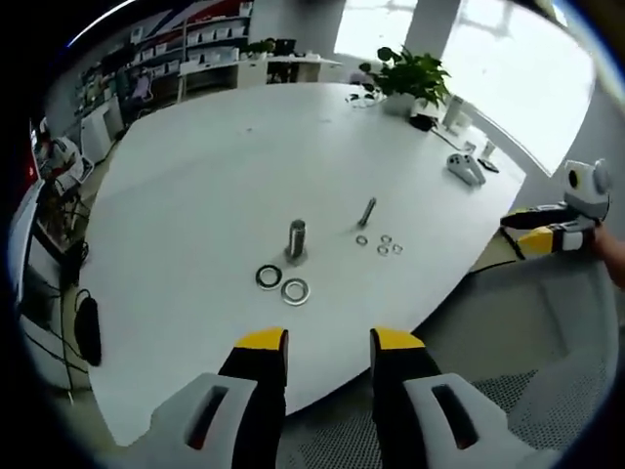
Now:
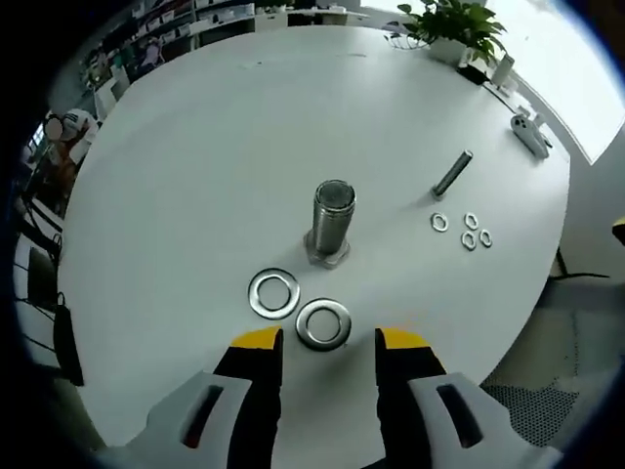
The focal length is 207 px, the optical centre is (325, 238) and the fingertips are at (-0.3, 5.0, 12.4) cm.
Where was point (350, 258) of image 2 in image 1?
[308, 259]
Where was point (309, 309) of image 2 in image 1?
[287, 285]
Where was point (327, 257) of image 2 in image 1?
[296, 258]
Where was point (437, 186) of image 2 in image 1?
[361, 219]
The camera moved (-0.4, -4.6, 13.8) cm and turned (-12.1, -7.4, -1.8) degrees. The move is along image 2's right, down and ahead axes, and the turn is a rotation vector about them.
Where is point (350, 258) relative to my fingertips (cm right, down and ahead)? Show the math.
Match in image 1: (308, 259)
Lens distortion: small
Corrected for the turn = (308, 259) rotated by (12.1, 7.4, 1.8) degrees = (335, 215)
Parallax in y = 215 - 258 = -43 px
Pixels from centre = 215 - 238 = -23 px
Depth = (focal length * move down - pixels from centre * move ahead) / parallax = (207 * (-4.6) - (-23) * 13.8) / (-43) = (-952.2 - (-317.4)) / (-43) = -634.8 / (-43) = 14.8 cm
Right of the camera = (x - centre x) * depth / focal length = (350 - 325) * 14.8 / 207 = 1.8 cm
Down from the camera = (y - centre y) * depth / focal length = (258 - 238) * 14.8 / 207 = 1.4 cm
Offset = (right, down, depth) - fingertips = (1.8, 1.4, 14.8) - (-0.3, 5.0, 12.4) = (2.1, -3.6, 2.4) cm
Between the fingers? no
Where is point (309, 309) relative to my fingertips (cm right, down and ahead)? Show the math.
Match in image 1: (287, 285)
Lens distortion: small
Corrected for the turn = (287, 285) rotated by (12.1, 7.4, 1.8) degrees = (314, 239)
Parallax in y = 239 - 309 = -70 px
Pixels from centre = 239 - 238 = 1 px
Depth = (focal length * move down - pixels from centre * move ahead) / parallax = (207 * (-4.6) - 1 * 13.8) / (-70) = (-952.2 - 13.8) / (-70) = -966 / (-70) = 13.8 cm
Right of the camera: about -1.1 cm
Down from the camera: about 4.9 cm
Offset = (right, down, depth) - fingertips = (-1.1, 4.9, 13.8) - (-0.3, 5.0, 12.4) = (-0.8, -0.1, 1.4) cm
Between the fingers? maybe
